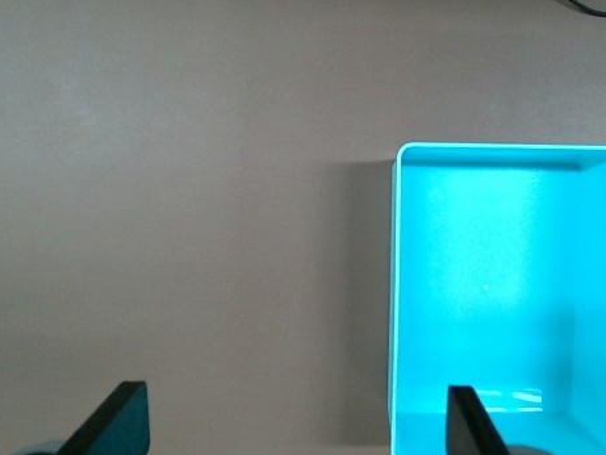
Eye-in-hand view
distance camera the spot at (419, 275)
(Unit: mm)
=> I'd estimate 586 mm.
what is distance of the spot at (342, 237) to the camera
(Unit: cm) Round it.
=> The camera is 59 cm from the spot at (342, 237).
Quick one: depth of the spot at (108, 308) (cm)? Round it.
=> Approximately 60 cm.
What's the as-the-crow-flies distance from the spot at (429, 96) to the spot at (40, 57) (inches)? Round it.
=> Roughly 18 in in a straight line.
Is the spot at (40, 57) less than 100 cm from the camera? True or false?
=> true
